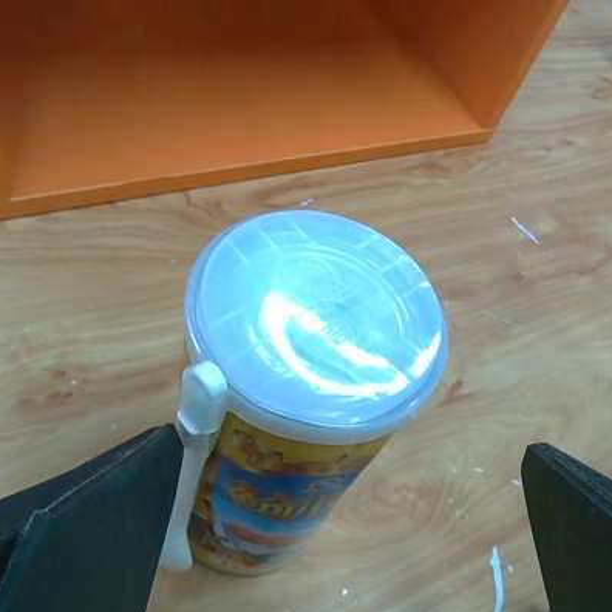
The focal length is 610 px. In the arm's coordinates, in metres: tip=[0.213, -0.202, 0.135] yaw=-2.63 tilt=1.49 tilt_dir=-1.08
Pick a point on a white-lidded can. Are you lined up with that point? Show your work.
White-lidded can: at (314, 333)
Spot straight below the gripper: (350, 451)
Gap right in the image ~ -0.016 m
Gap up in the image ~ 0.018 m
Image right, in the arm's axes = (cos(yaw), sin(yaw)) = (cos(-2.63), sin(-2.63)) = (-0.872, -0.490)
Image up, in the arm's axes = (-sin(yaw), cos(yaw)) = (0.490, -0.872)
Move = gap right * image right + gap up * image up = -0.016 * (-0.872, -0.490) + 0.018 * (0.490, -0.872) = (0.023, -0.008) m
New position = tip + move = (0.213, -0.202) + (0.023, -0.008) = (0.236, -0.210) m
Distance to move = sqrt(0.023**2 + (-0.008)**2) = 0.024 m
Lined up (within 0.02 m)? 0.024 >= 0.02, so no
